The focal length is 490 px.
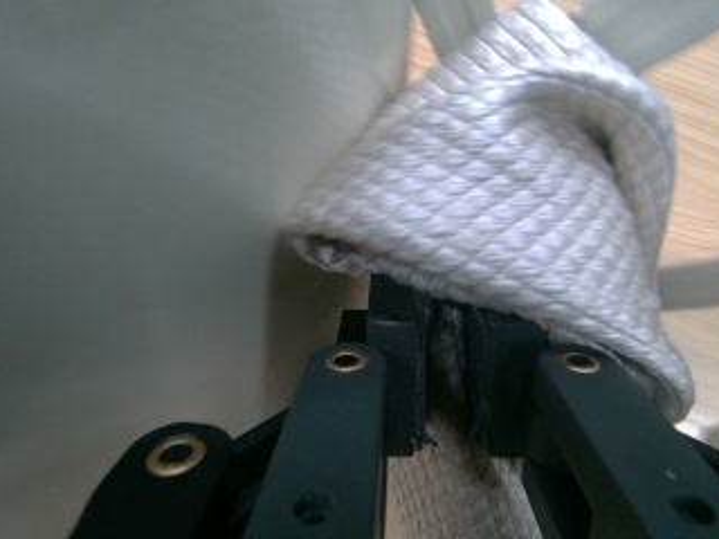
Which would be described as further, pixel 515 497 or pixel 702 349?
pixel 702 349

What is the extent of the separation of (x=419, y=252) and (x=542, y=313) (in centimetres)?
2.4

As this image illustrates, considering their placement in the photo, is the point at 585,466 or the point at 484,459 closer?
the point at 585,466

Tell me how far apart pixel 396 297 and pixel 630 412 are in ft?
0.134

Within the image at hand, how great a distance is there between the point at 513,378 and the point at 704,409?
0.123 m

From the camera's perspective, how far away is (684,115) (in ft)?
0.714

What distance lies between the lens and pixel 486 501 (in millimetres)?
85

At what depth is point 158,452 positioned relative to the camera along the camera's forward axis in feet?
0.199

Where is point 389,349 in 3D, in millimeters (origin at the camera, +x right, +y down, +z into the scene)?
(5, 13, 80)

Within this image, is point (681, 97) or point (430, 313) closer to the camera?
point (430, 313)

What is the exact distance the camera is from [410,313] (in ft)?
0.269

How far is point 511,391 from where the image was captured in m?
0.078

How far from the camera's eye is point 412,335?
0.260 feet

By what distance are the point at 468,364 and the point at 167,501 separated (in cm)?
5.4

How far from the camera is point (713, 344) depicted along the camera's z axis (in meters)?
0.165

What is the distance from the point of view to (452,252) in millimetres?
85

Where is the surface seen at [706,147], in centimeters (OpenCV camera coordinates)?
(15.6, -5.5, 20.8)
